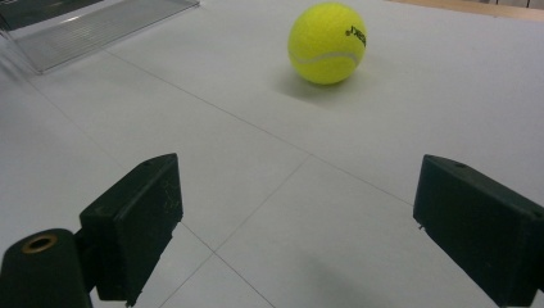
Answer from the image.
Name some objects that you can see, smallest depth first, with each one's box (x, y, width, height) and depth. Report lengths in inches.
1. yellow tennis ball: [289, 3, 78, 82], 8.4 in
2. clear plastic tray: [0, 0, 199, 73], 16.2 in

